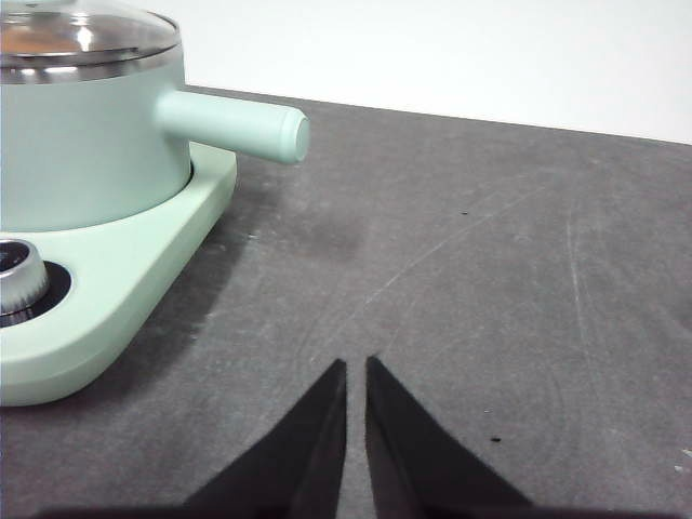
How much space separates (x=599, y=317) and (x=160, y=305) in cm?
29.7

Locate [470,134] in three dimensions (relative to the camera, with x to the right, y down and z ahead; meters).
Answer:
(0.154, -0.164, 0.647)

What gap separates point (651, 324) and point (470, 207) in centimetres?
18.6

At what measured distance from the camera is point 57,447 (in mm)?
225

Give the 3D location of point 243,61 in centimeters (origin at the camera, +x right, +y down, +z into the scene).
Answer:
(-15.8, -28.0, 69.6)

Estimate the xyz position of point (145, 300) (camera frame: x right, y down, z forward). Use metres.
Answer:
(-0.108, 0.022, 0.252)

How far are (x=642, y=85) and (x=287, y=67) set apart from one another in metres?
0.49

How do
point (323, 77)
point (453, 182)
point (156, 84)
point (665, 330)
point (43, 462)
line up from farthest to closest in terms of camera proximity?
point (323, 77)
point (453, 182)
point (665, 330)
point (156, 84)
point (43, 462)

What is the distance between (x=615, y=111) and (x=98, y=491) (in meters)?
0.74

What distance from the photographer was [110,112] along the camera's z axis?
255 millimetres

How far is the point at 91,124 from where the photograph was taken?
25.1cm

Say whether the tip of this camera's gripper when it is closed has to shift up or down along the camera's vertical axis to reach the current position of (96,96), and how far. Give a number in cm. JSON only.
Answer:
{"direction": "up", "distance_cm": 11.1}

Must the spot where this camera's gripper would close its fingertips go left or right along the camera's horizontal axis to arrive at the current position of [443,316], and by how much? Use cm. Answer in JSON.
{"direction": "right", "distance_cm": 5.9}

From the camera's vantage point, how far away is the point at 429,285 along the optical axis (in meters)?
0.36

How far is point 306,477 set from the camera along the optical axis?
0.07 m

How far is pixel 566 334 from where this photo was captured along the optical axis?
1.065 ft

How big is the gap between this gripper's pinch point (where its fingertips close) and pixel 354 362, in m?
0.17

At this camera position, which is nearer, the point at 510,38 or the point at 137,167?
the point at 137,167

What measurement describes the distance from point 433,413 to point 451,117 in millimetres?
537

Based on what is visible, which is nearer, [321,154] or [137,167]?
[137,167]

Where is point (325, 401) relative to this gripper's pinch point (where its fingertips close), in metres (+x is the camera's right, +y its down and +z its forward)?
(-0.007, -0.001, -0.027)

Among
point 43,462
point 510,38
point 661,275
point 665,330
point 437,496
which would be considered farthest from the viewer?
point 510,38

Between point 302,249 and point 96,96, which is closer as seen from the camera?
point 96,96

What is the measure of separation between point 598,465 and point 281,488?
8.98 inches

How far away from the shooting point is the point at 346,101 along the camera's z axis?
711mm

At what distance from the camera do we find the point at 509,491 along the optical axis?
6.9 cm

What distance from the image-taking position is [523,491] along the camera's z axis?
0.23 meters
